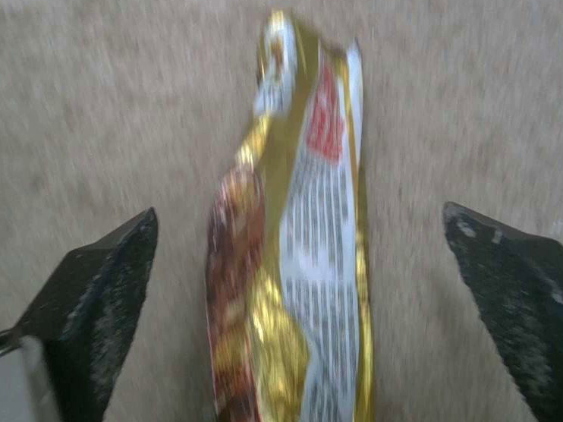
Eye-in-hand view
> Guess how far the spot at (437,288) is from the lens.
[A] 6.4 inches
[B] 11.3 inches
[A]
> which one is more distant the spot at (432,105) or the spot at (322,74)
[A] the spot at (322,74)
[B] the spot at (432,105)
[B]
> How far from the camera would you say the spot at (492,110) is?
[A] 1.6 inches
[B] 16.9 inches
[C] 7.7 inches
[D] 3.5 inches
[C]
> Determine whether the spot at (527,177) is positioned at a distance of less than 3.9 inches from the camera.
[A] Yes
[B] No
[B]
